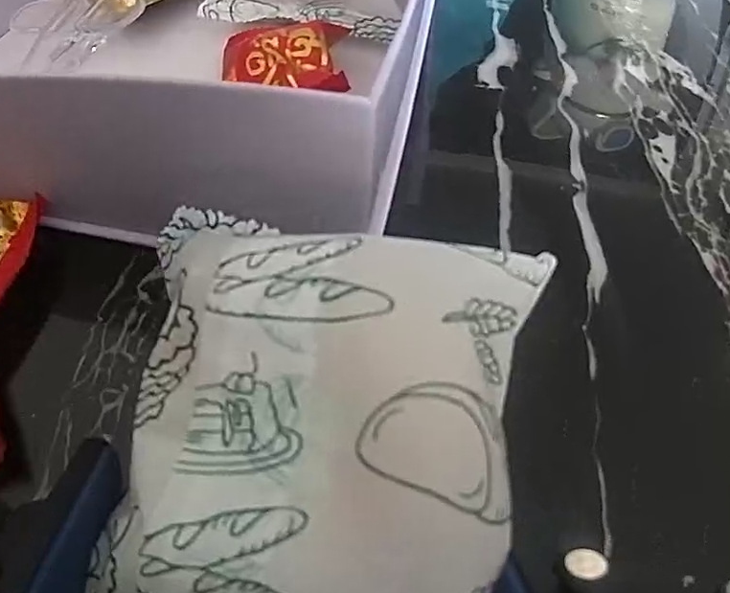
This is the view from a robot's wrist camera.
From the viewpoint of this photo, the small red packet at (285, 57) is 18.1 cm away.
Between the black marble table at (711, 318) and the white box at (126, 126), the one that comes first in depth is the white box.
The black marble table at (711, 318) and the spot at pixel (56, 235) sit about 20.8 cm from each other.
Seen from the camera, the spot at pixel (224, 333) lies at a depth of 10.1 cm.
